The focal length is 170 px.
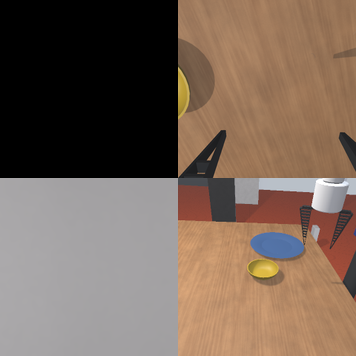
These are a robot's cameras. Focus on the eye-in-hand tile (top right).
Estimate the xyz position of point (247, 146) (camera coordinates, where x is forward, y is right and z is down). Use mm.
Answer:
(290, -32, 96)

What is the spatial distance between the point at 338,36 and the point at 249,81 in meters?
0.134

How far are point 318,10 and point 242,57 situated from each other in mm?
113

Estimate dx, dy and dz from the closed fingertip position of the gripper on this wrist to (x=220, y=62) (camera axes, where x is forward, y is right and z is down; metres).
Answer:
(0.123, -0.073, -0.066)

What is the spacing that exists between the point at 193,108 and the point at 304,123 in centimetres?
17.4

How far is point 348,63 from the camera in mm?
239

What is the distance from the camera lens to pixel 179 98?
0.808 feet

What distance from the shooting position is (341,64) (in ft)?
0.786

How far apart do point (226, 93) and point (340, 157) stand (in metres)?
0.224

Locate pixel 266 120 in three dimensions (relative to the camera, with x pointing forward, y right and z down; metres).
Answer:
(0.271, -0.001, 0.050)

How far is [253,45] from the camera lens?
228 mm

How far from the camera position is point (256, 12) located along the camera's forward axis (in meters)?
0.214

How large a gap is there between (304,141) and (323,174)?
8.5cm

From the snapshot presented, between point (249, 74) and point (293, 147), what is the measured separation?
0.476 ft

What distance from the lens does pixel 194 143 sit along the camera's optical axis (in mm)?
285

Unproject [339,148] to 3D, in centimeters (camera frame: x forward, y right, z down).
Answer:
(29.4, 12.3, 10.1)

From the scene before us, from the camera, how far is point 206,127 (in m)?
0.275

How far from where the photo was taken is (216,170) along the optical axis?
1.009 ft

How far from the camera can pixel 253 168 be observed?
0.308 metres
